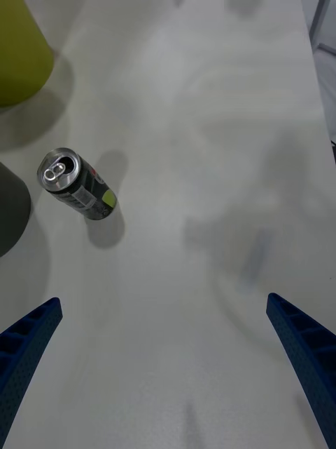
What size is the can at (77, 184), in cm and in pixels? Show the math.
True size ≈ 10.9 cm
Opposite edges: (44, 157), (110, 211)
Apparent size = √((110 - 44)² + (211 - 157)²) = 85 px
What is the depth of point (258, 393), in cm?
28.6
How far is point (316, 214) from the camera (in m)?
0.33
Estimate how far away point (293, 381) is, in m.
0.28
